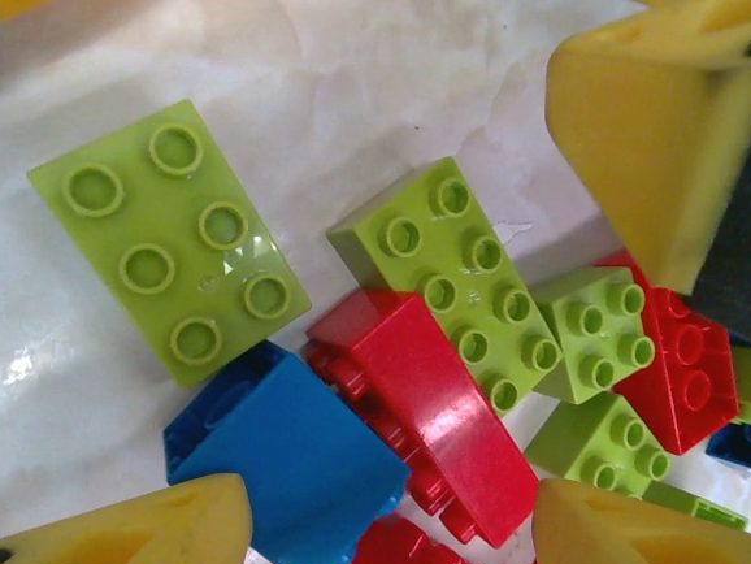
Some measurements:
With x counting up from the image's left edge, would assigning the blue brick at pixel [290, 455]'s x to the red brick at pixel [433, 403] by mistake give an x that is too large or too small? Too small.
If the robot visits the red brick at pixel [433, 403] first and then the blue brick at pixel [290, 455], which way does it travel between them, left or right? Left.
